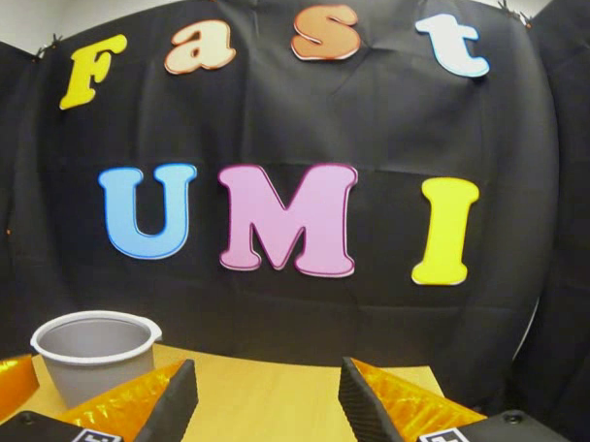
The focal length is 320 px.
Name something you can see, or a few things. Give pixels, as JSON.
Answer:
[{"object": "bin", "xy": [96, 354]}]

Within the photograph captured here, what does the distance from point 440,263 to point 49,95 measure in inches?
65.06

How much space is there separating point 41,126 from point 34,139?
70 mm

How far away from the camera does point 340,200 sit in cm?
83.6

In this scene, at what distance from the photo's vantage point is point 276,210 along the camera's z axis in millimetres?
864

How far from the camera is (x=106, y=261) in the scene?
94.4 centimetres

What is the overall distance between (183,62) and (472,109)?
36.28 inches

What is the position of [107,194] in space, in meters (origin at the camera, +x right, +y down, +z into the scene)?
(-0.635, -0.110, 0.924)

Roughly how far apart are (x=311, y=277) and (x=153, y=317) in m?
0.56

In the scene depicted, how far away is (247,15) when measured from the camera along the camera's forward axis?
2.738 ft

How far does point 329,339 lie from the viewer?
87.6 centimetres

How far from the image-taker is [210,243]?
0.90m

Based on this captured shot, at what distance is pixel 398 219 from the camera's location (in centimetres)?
82.0

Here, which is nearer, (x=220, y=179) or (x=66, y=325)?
(x=66, y=325)

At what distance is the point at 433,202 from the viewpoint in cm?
80.1

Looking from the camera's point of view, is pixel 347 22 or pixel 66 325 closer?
pixel 66 325

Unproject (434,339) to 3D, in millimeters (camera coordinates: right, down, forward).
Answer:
(438, 405, 832)
